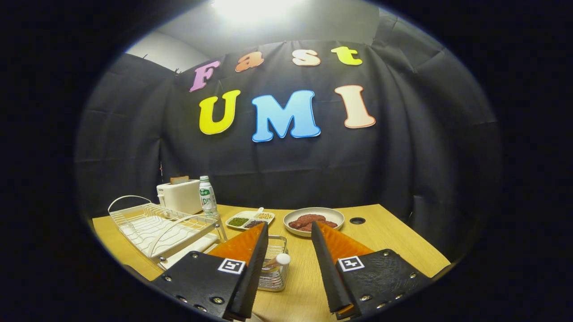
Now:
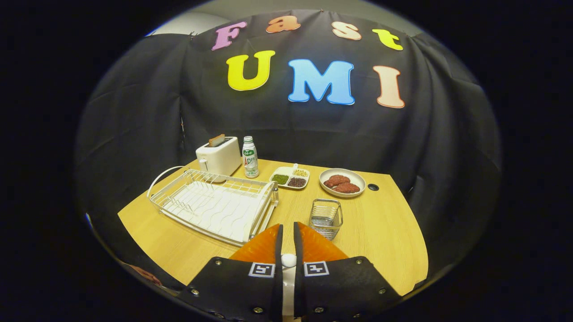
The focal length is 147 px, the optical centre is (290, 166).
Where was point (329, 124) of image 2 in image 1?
[296, 160]
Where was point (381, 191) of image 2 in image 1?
[368, 222]
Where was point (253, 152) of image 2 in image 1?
[209, 192]
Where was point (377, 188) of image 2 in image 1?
[363, 221]
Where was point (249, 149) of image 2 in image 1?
[204, 188]
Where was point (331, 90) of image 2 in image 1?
[294, 124]
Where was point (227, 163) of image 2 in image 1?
[184, 201]
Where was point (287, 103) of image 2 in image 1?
[252, 144]
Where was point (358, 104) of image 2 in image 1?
[325, 133]
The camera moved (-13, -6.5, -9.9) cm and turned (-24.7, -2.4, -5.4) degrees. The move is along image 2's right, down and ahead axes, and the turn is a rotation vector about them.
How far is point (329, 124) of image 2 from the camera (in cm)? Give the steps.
In image 1: (296, 160)
Lens distortion: too large to triangulate
Depth ≈ 72.2 cm
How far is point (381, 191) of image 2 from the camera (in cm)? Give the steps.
In image 1: (368, 222)
Lens distortion: too large to triangulate
Depth ≈ 54.0 cm
